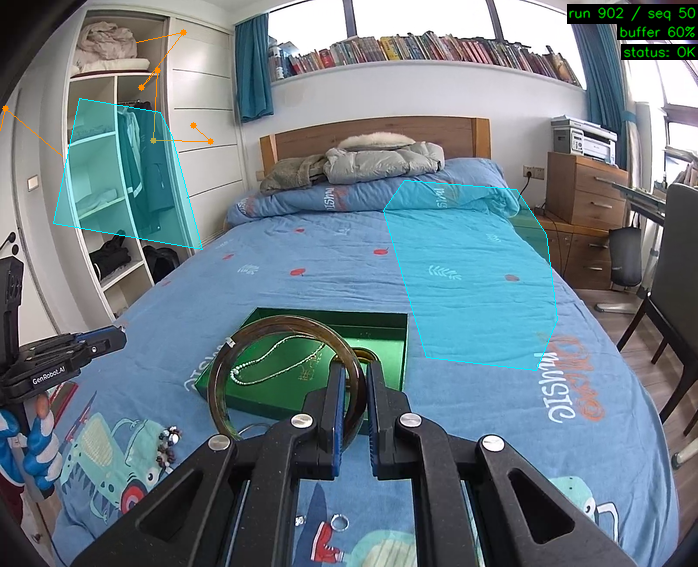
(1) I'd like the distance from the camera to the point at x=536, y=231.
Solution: 1.247 m
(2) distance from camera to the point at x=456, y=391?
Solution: 0.340 m
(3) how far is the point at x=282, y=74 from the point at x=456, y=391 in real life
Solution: 2.128 m
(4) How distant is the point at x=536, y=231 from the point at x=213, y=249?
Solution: 1.678 m
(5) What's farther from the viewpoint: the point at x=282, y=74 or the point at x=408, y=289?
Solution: The point at x=282, y=74
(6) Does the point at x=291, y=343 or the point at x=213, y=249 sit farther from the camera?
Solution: The point at x=213, y=249
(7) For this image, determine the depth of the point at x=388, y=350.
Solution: 0.429 m
